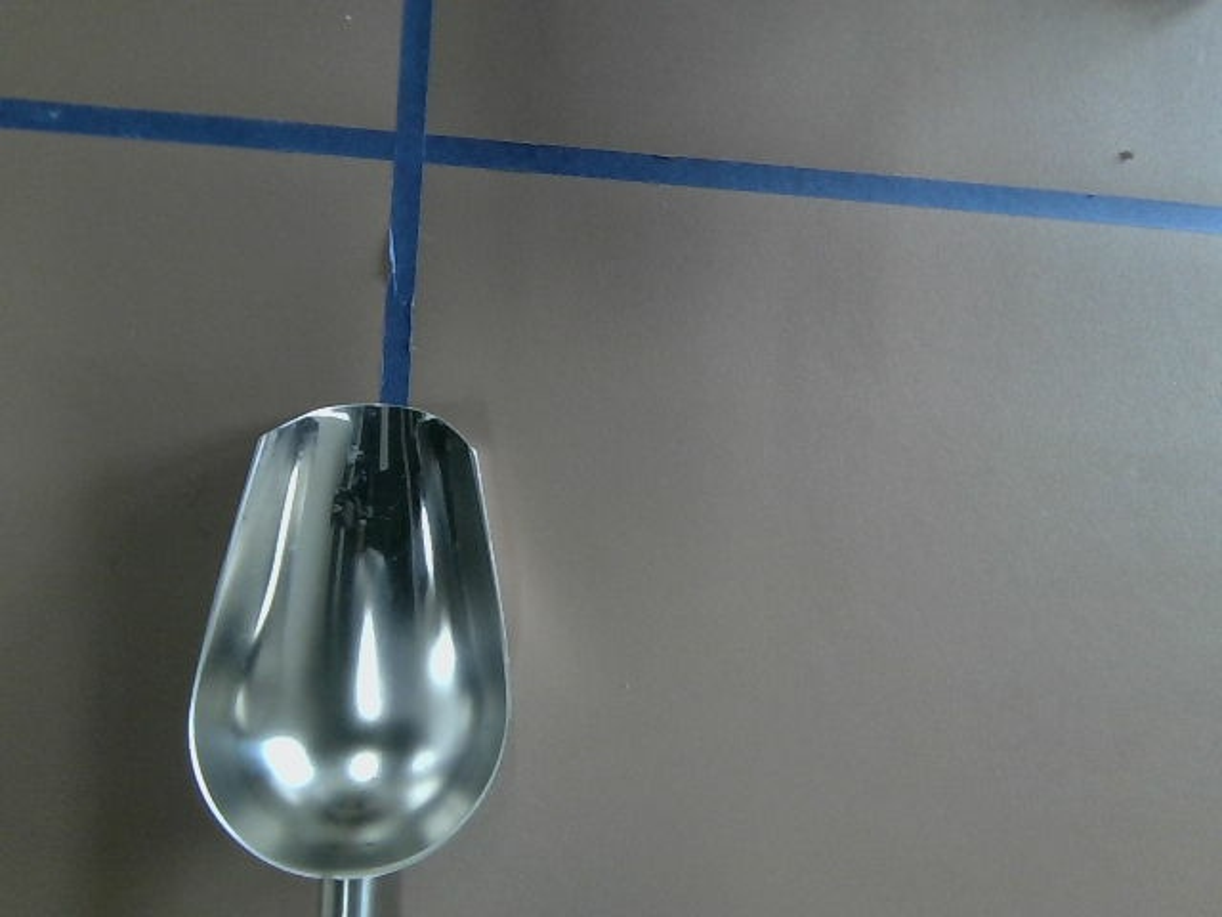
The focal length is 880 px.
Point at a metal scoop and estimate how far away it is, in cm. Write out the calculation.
Pixel: (350, 698)
Edge pixels: (311, 876), (418, 411)
Size in pixels = √((418 - 311)² + (876 - 411)²) = 477 px
Real size ≈ 14.8 cm
Distance from the camera = focal length × real size / size in pixels = 880 × 14.8 / 477 = 27.3 cm
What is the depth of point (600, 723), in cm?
32.2
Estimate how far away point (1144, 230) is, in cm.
32.5
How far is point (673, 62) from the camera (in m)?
0.309
